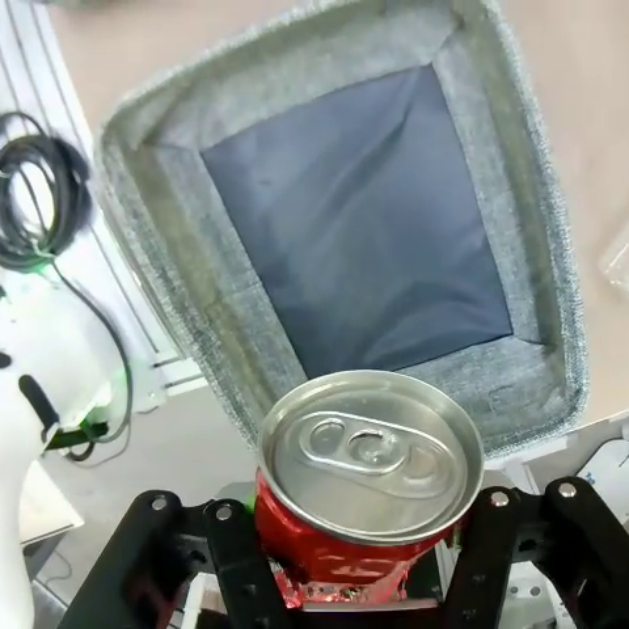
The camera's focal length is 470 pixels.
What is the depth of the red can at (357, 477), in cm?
10.2
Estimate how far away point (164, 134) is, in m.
0.267
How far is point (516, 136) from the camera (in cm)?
24.5
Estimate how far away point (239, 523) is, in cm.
9.6
